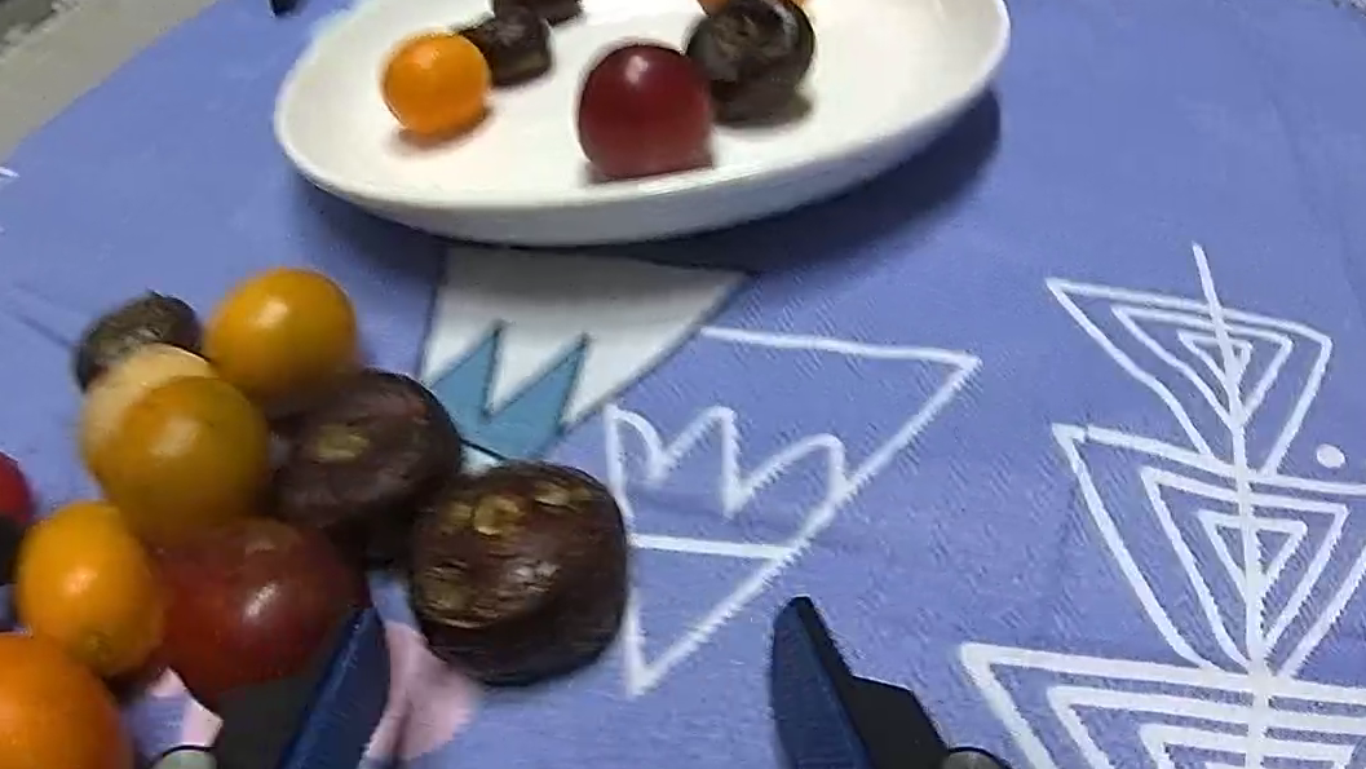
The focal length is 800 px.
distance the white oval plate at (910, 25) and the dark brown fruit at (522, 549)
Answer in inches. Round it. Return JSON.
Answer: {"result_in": 10}
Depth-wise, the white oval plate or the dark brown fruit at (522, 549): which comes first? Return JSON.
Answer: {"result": "dark brown fruit"}
